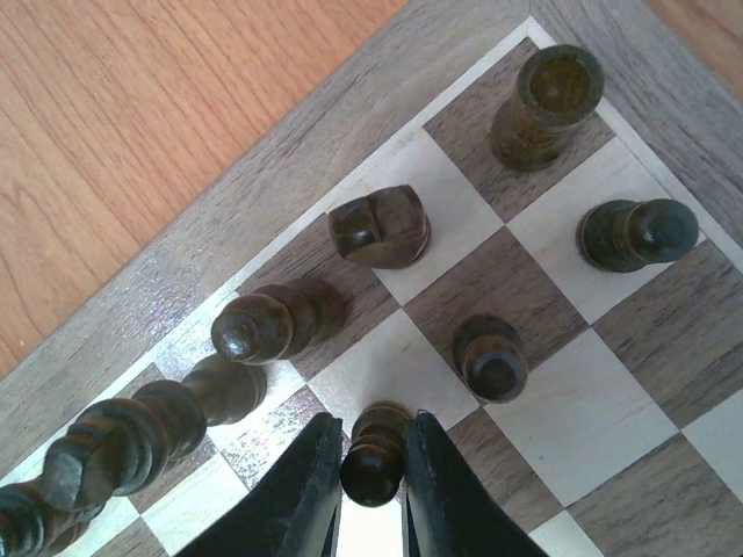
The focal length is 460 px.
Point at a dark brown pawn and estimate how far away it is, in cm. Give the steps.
Position in the image: (373, 470)
Edges: (351, 447), (403, 463)
Apparent size = √((403 − 351)² + (463 − 447)²) = 54 px
Physical size ≈ 1.0 cm
Depth = focal length × physical size ÷ apparent size = 460 × 1.0 ÷ 54 = 8.5 cm
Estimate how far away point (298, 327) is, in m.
0.083
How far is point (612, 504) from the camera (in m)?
0.101
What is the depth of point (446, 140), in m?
0.105
